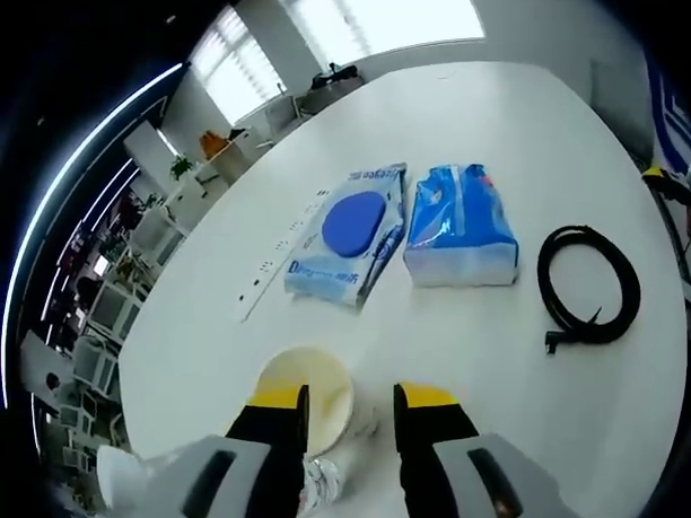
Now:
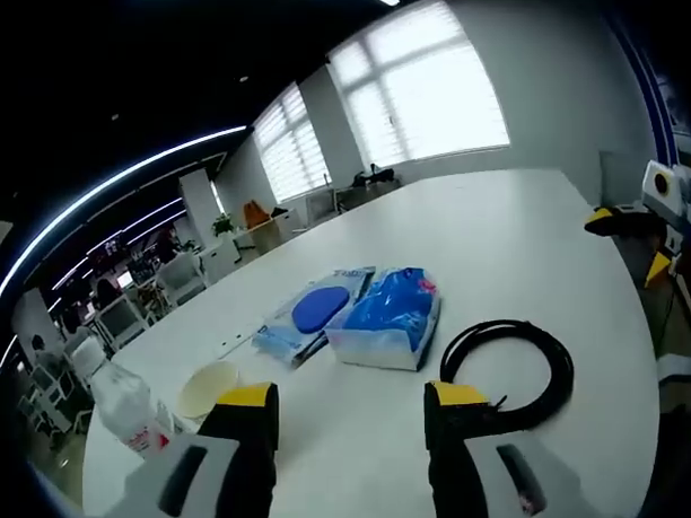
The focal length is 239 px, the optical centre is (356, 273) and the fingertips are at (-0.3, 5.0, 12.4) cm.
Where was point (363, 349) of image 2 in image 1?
[452, 268]
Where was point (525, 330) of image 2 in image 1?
[591, 237]
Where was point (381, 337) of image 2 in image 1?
[475, 252]
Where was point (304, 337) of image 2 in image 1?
[354, 265]
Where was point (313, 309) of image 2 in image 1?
[348, 226]
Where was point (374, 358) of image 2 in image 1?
[465, 276]
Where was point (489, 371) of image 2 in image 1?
[575, 283]
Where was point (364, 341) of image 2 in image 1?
[454, 258]
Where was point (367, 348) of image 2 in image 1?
[458, 266]
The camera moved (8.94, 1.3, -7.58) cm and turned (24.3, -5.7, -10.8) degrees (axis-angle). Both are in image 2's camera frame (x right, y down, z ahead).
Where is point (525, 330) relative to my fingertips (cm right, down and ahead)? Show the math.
Same point in image 1: (591, 237)
Lens distortion: too large to triangulate
Depth ≈ 20.2 cm
Right of the camera ≈ 18.0 cm
Down from the camera ≈ 6.0 cm
Offset = (right, down, depth) − fingertips = (18.0, 6.0, 20.2) − (-0.3, 5.0, 12.4) = (18.3, 1.0, 7.8) cm
Would closing now pinch that exact spot? no
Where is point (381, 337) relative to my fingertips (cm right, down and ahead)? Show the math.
Same point in image 1: (475, 252)
Lens distortion: too large to triangulate
Depth ≈ 22.9 cm
Right of the camera ≈ 2.4 cm
Down from the camera ≈ 6.3 cm
Offset = (right, down, depth) − fingertips = (2.4, 6.3, 22.9) − (-0.3, 5.0, 12.4) = (2.7, 1.3, 10.5) cm
Would closing now pinch that exact spot? no
